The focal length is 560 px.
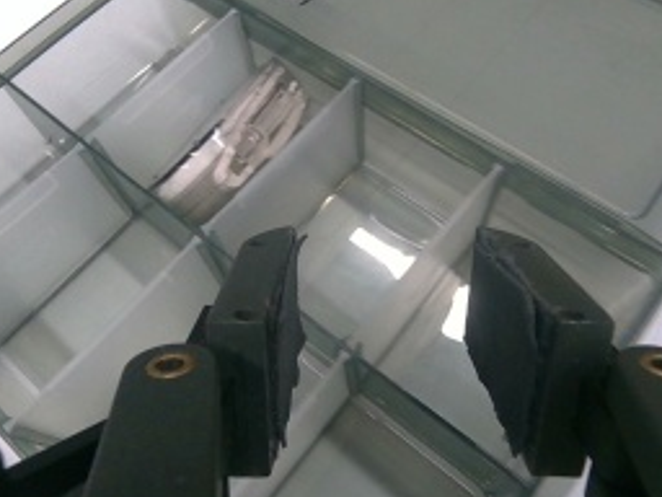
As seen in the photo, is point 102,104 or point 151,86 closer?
point 151,86

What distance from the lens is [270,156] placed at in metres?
0.156

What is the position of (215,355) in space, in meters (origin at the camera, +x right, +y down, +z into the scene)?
(-0.015, 0.014, 0.073)

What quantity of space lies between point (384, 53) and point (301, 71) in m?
0.058

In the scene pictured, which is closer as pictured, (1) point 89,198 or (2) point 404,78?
(1) point 89,198

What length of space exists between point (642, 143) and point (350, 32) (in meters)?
0.116

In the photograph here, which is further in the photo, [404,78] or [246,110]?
[404,78]

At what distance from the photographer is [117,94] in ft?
0.714

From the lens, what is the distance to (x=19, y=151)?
0.656 ft

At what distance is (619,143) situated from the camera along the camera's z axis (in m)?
0.193

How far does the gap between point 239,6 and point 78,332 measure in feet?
0.374

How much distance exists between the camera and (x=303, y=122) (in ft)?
0.548

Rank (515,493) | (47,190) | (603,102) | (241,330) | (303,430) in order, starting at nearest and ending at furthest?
1. (241,330)
2. (515,493)
3. (303,430)
4. (47,190)
5. (603,102)

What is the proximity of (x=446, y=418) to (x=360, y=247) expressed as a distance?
2.33 inches

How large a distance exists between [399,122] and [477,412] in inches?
3.45

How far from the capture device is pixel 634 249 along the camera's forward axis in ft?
0.440

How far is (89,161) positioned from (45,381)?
69 millimetres

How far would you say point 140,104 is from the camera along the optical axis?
0.548 feet

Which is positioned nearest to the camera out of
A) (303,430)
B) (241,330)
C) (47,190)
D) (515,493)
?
(241,330)

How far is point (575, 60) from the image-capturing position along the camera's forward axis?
0.690 feet

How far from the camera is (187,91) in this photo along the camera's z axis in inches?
7.03

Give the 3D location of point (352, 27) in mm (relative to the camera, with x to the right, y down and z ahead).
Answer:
(9, -88, 225)

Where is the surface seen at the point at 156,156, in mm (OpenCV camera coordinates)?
(-56, -30, 183)
